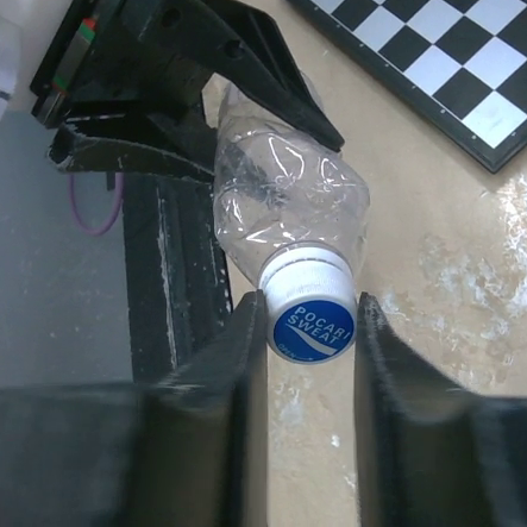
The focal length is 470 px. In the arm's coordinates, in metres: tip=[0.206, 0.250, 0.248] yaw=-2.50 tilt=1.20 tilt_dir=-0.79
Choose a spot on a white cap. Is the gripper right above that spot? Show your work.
White cap: at (307, 282)
Spot straight below the gripper: (314, 304)
Error right in the picture ~ 0.003 m
Error up in the picture ~ 0.004 m
Picture right, in the arm's axes = (cos(yaw), sin(yaw)) = (cos(-2.50), sin(-2.50)) = (-0.801, -0.598)
Picture up, in the arm's axes = (-sin(yaw), cos(yaw)) = (0.598, -0.801)
Move = error right * picture right + error up * picture up = 0.003 * (-0.801, -0.598) + 0.004 * (0.598, -0.801) = (0.000, -0.005) m
Goal = tip + move = (0.206, 0.250) + (0.000, -0.005) = (0.206, 0.245) m
Length of the move = sqrt(0.000**2 + (-0.005)**2) = 0.005 m
Lined up (within 0.02 m)? 0.005 < 0.02, so yes
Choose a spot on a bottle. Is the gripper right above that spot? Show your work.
Bottle: at (292, 205)
Spot straight below the gripper: (314, 304)
Error right in the picture ~ -0.011 m
Error up in the picture ~ 0.040 m
Picture right, in the arm's axes = (cos(yaw), sin(yaw)) = (cos(-2.50), sin(-2.50)) = (-0.801, -0.598)
Picture up, in the arm's axes = (-sin(yaw), cos(yaw)) = (0.598, -0.801)
Move = error right * picture right + error up * picture up = -0.011 * (-0.801, -0.598) + 0.040 * (0.598, -0.801) = (0.033, -0.025) m
Goal = tip + move = (0.206, 0.250) + (0.033, -0.025) = (0.239, 0.225) m
Length of the move = sqrt(0.033**2 + (-0.025)**2) = 0.041 m
Lined up (within 0.02 m)? 0.041 >= 0.02, so no
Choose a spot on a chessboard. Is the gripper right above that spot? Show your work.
Chessboard: at (488, 44)
Spot straight below the gripper: (314, 304)
Error right in the picture ~ 0.074 m
Error up in the picture ~ 0.247 m
Picture right, in the arm's axes = (cos(yaw), sin(yaw)) = (cos(-2.50), sin(-2.50)) = (-0.801, -0.598)
Picture up, in the arm's axes = (-sin(yaw), cos(yaw)) = (0.598, -0.801)
Move = error right * picture right + error up * picture up = 0.074 * (-0.801, -0.598) + 0.247 * (0.598, -0.801) = (0.088, -0.242) m
Goal = tip + move = (0.206, 0.250) + (0.088, -0.242) = (0.294, 0.008) m
Length of the move = sqrt(0.088**2 + (-0.242)**2) = 0.258 m
Lined up (within 0.02 m)? 0.258 >= 0.02, so no
